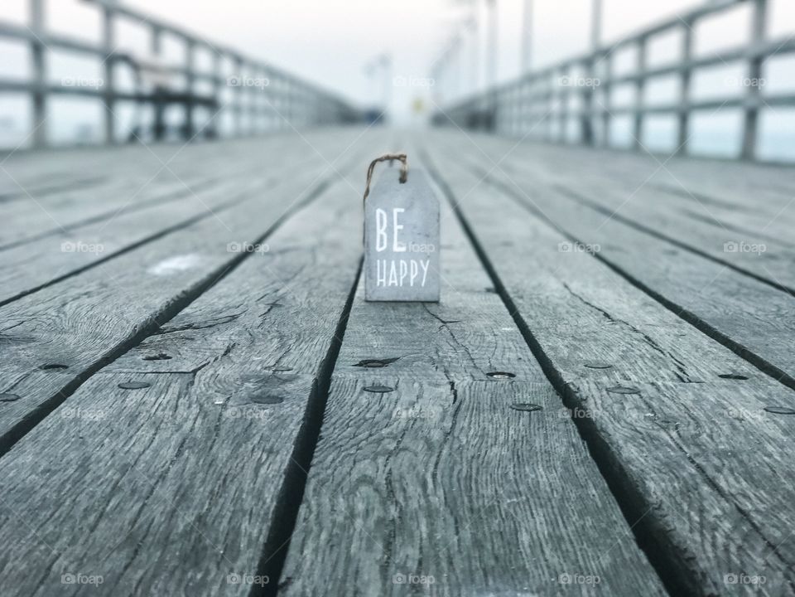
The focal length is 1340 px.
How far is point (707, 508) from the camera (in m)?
0.651
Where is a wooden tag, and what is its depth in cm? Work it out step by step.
Pixel: (401, 240)
Edges: (396, 172), (401, 300)
Size in pixels = √((401 - 396)² + (300 - 172)²) = 128 px
Actual size ≈ 9.3 cm
Depth = focal length · actual size / size in pixels = 1340 · 9.3 / 128 = 97.4 cm
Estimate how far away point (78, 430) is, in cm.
71.8
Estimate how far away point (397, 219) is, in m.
0.980
